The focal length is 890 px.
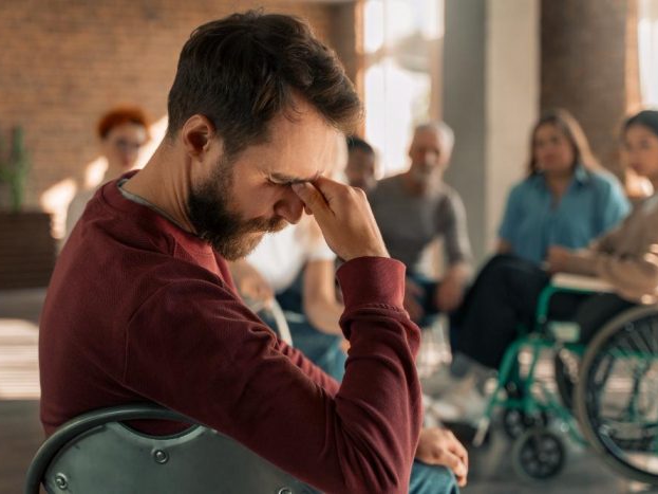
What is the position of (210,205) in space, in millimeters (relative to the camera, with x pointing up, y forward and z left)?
(48, 1039, 137)

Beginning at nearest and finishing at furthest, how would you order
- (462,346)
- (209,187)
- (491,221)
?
1. (209,187)
2. (462,346)
3. (491,221)

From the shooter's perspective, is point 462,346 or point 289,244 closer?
point 289,244

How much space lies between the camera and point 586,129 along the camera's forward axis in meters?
7.02

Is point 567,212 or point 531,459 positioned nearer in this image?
point 531,459

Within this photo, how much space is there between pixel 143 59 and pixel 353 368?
31.3 ft

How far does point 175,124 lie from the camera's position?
106 centimetres

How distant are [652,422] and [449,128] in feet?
10.5

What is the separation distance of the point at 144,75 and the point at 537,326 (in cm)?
760

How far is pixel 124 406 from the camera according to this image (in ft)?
3.02

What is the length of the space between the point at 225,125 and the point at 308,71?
111mm

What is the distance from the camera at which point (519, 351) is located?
3.43 meters

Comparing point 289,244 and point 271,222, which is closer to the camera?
point 271,222

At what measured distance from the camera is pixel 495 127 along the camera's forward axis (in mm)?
5757

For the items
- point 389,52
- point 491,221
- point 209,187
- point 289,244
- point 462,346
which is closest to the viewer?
point 209,187

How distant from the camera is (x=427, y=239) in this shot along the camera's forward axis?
4350 millimetres

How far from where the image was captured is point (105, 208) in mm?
1034

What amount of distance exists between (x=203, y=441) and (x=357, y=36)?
32.2 ft

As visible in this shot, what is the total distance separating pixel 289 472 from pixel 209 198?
0.33 meters

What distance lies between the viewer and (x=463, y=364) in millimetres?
3749

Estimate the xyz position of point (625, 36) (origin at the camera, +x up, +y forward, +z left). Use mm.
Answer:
(1609, 6812, -2272)

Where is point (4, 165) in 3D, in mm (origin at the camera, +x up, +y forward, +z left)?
(852, 9402, 3397)

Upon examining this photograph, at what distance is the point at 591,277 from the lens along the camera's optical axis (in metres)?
3.14
